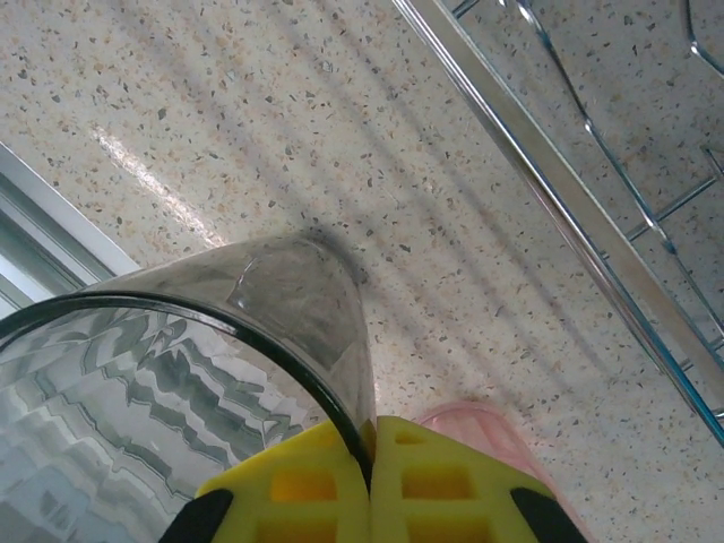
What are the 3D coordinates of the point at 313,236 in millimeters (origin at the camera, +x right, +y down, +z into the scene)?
(-23, -18, 205)

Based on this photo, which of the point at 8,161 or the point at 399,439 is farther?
the point at 8,161

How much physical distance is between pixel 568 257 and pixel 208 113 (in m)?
0.175

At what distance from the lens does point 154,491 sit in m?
0.122

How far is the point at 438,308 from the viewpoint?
212 millimetres

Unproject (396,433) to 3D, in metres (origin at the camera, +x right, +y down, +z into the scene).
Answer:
(0.006, 0.029, 0.081)

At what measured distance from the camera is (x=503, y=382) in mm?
220

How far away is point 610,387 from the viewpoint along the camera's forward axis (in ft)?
0.717

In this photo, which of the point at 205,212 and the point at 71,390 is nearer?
the point at 71,390

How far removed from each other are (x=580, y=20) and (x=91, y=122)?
216 millimetres

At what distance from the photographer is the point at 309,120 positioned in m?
0.194

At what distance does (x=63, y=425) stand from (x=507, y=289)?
17.7 cm

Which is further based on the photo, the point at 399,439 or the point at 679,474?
the point at 679,474

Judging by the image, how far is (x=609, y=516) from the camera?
23.6 cm

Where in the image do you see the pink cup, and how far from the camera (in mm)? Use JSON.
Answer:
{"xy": [487, 429], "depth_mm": 205}

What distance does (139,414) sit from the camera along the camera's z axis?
12.9cm

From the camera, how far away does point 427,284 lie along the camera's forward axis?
0.209m

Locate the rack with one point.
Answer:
(531,173)

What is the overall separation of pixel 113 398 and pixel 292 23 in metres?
0.159
